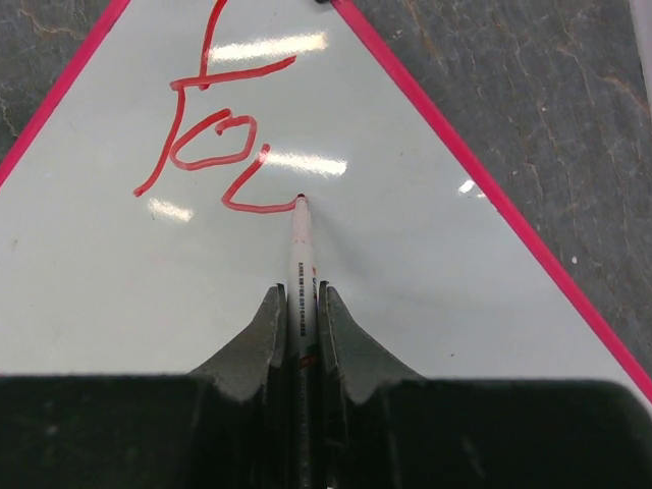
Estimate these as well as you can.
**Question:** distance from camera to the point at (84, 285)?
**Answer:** 220 mm.

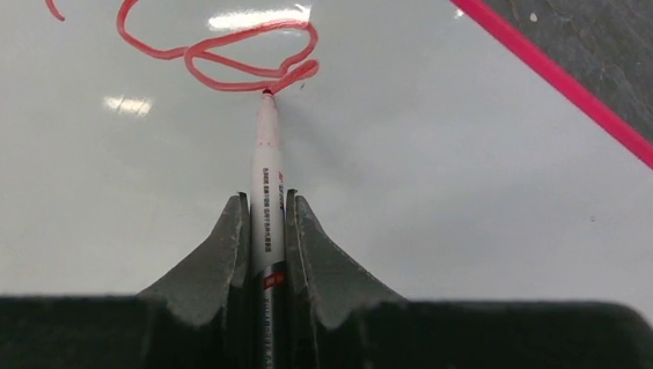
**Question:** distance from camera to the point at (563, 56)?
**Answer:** 435 mm.

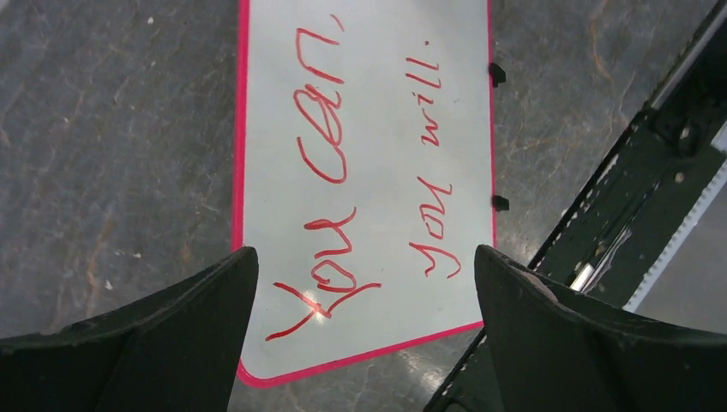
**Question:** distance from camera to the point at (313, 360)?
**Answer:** 255 mm.

